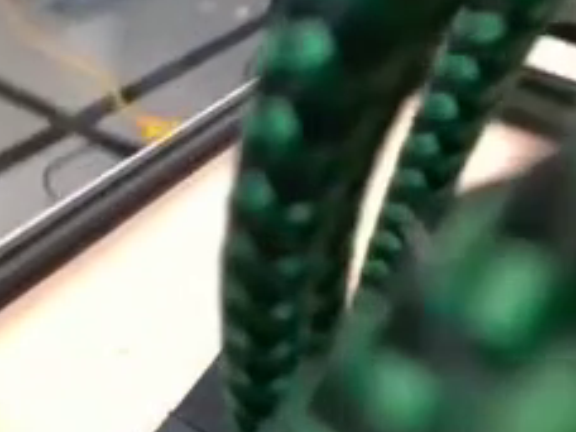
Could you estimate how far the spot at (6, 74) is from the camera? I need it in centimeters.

Looks like 228.4 centimeters.

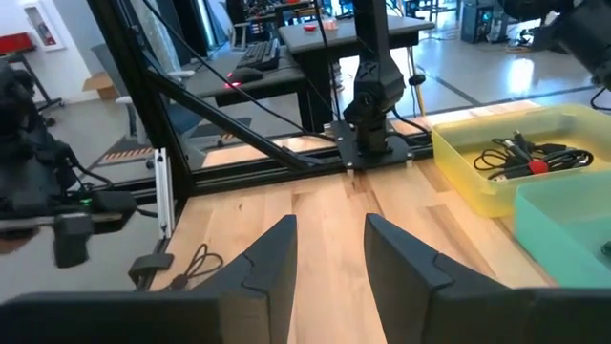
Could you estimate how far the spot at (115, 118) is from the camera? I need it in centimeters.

Looks like 398.4 centimeters.

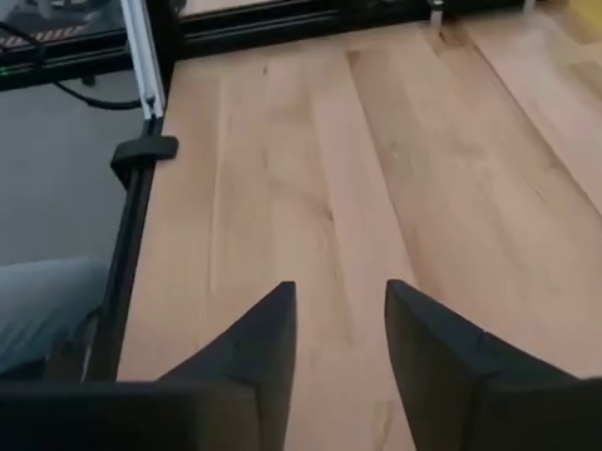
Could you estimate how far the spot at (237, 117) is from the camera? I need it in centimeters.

Looks like 40.0 centimeters.

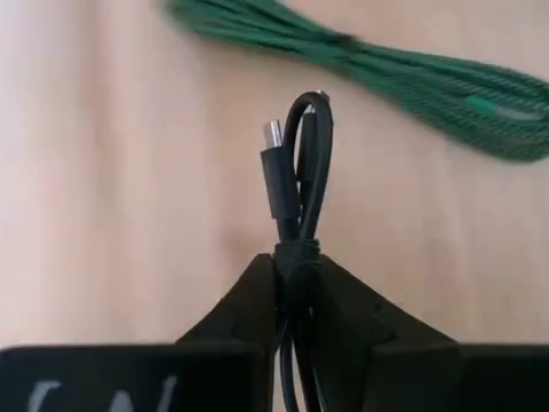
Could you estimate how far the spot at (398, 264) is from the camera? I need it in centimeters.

Looks like 13.6 centimeters.

